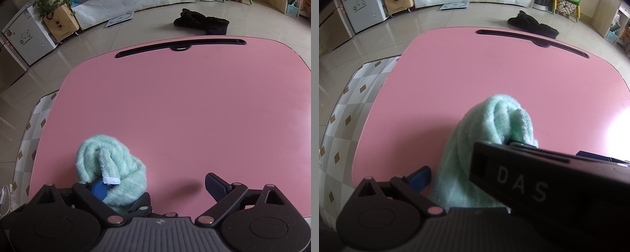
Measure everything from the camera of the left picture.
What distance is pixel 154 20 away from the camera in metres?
0.993

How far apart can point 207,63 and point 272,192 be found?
0.234 metres

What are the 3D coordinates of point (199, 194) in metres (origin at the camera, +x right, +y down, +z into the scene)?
(0.047, 0.073, 0.150)

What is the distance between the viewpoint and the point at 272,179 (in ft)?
0.435

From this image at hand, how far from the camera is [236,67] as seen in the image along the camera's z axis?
0.227 meters

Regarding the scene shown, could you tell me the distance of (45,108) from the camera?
0.750 m

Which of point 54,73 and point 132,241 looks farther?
point 54,73

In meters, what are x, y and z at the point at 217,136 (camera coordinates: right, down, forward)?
(0.075, 0.012, 0.177)

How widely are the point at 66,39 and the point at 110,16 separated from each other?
0.585 metres

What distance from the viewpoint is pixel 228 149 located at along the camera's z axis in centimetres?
16.6

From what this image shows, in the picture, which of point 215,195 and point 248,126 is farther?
point 248,126

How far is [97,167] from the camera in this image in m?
0.113

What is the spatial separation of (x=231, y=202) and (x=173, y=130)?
0.136 meters

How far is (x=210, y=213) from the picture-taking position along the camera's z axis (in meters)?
0.058

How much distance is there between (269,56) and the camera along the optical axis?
0.743ft

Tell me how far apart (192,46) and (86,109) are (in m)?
0.238

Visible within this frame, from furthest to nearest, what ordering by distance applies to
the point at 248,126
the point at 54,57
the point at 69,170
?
the point at 54,57
the point at 69,170
the point at 248,126

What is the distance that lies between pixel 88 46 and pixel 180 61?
109.6cm

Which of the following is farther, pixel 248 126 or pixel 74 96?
pixel 74 96

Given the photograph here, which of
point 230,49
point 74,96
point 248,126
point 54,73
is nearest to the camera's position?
point 248,126

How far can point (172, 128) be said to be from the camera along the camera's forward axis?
0.198m

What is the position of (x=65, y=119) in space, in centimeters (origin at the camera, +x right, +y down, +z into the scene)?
(-17.3, -1.6, 26.3)

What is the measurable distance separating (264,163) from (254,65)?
179 mm
